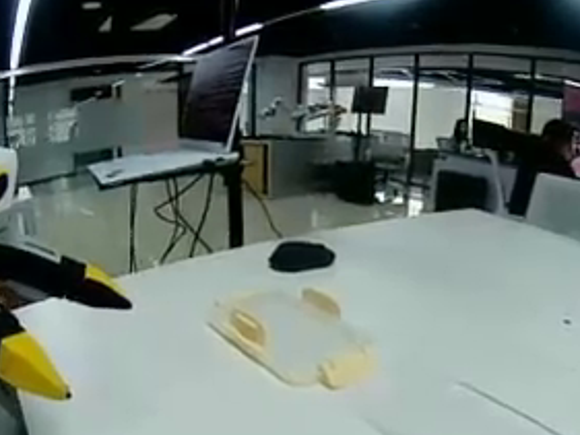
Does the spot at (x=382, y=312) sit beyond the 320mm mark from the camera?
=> Yes.
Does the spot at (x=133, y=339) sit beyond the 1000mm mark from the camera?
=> No.
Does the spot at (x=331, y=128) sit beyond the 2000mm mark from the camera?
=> Yes.
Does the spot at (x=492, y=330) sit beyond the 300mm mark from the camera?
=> Yes.
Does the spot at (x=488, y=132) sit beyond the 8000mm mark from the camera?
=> No.
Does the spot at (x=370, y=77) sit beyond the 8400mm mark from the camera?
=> No.
